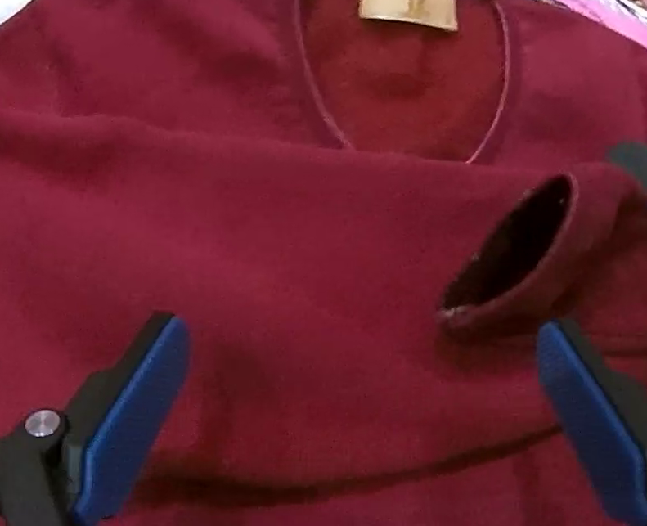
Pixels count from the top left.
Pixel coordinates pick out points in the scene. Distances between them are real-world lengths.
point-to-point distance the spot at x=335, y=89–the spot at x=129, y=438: 16.0 cm
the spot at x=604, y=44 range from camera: 21.1 cm
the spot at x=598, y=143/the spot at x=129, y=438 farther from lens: the spot at x=598, y=143
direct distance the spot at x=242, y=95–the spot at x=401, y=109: 6.8 cm
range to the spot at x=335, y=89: 19.9 cm
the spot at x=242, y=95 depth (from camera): 18.8 cm
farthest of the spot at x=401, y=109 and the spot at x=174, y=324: the spot at x=401, y=109
